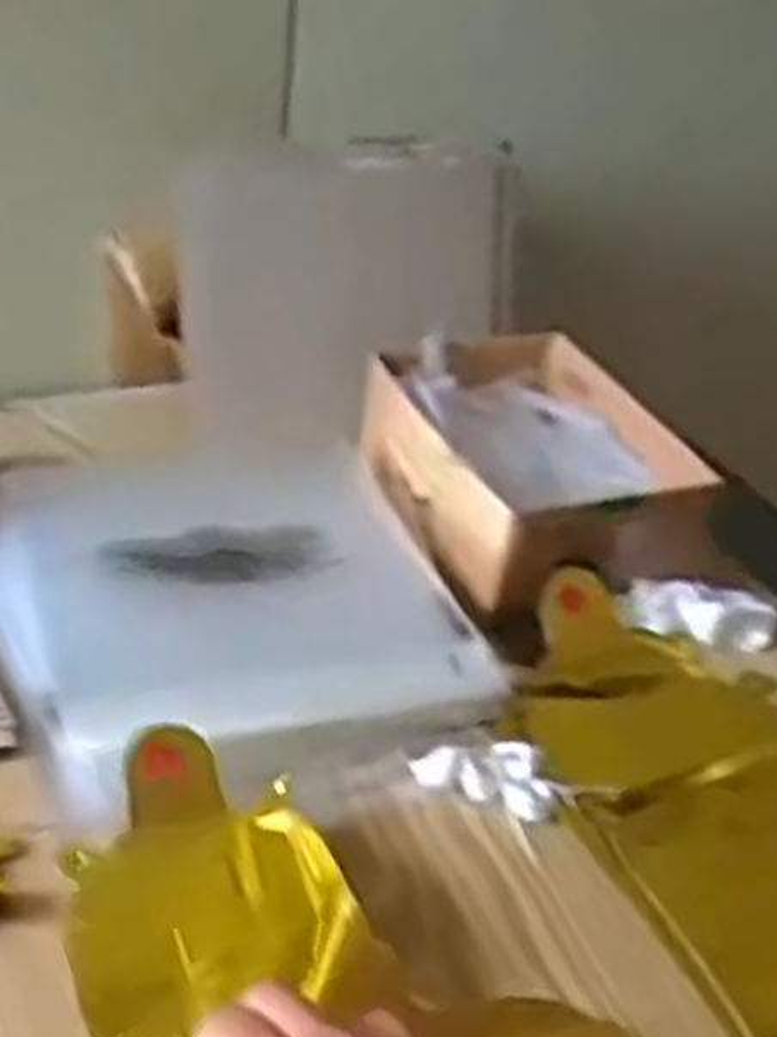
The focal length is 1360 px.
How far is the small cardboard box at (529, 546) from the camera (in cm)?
74.7
